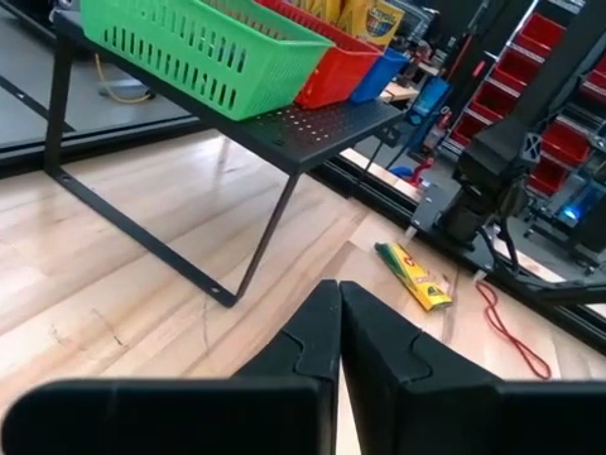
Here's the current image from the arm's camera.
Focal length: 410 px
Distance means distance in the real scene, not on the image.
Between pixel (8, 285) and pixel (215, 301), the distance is fourteen centimetres.
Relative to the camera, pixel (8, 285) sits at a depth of twenty-six centimetres.
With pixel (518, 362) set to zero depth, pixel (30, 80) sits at one hundred seventy-one centimetres.
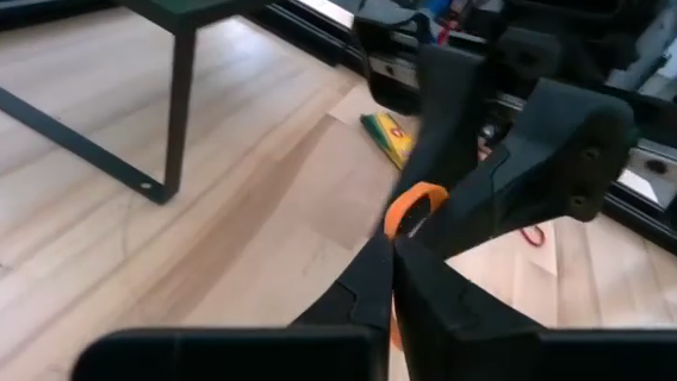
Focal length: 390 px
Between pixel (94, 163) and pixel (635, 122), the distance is thirty centimetres.
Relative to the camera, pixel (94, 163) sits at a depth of twenty-seven centimetres.
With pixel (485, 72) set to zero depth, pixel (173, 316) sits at seven centimetres.
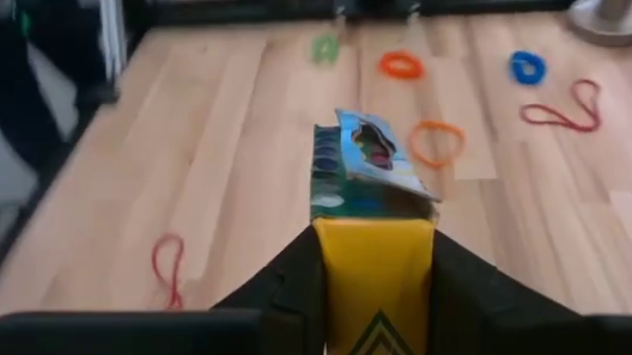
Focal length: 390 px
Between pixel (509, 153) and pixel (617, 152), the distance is eleven centimetres.
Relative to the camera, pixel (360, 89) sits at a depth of forty-eight centimetres.
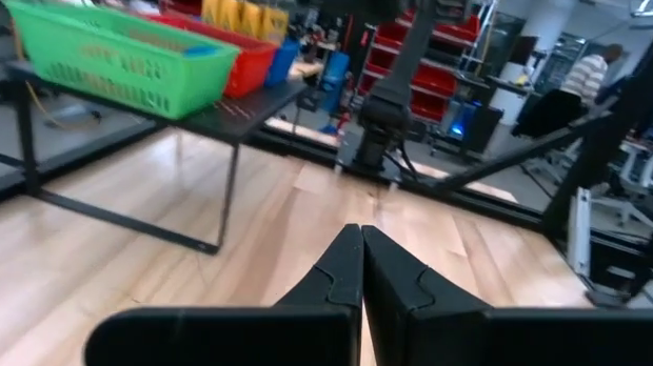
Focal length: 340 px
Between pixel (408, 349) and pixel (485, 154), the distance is four hundred twenty-three centimetres.
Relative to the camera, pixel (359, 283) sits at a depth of seven centimetres.
